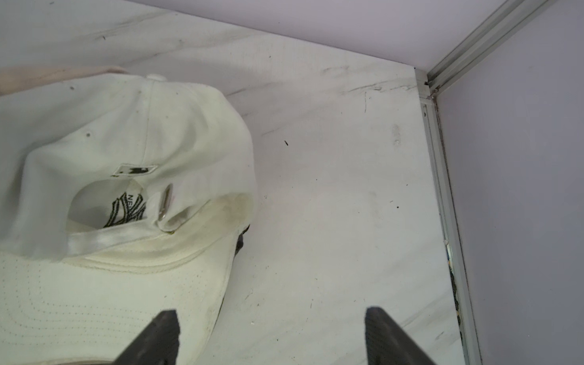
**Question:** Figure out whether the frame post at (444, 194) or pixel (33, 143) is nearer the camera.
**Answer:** It looks like pixel (33, 143) is nearer.

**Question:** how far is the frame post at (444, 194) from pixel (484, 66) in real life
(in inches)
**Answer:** That's roughly 8.0 in.

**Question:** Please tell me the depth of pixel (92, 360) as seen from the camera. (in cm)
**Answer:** The camera is 21.7 cm from pixel (92, 360).

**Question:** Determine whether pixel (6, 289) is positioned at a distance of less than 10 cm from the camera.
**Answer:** nope

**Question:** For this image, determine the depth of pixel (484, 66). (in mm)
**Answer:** The depth is 453 mm.

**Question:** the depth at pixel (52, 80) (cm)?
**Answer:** Looks like 18.1 cm.

